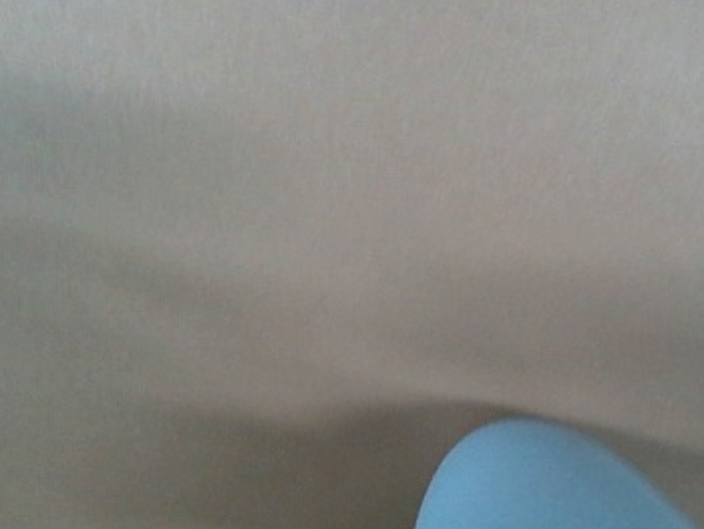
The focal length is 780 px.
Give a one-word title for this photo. Folds
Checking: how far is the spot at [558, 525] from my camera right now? The camera is 14.4 cm from the spot at [558, 525].
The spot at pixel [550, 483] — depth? About 16.8 cm from the camera.
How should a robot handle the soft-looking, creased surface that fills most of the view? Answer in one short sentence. Pinch it gently at a raised fold and lift slowly so it doesn't snag.
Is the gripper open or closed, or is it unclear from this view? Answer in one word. Unclear
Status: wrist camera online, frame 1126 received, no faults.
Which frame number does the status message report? Frame 1126
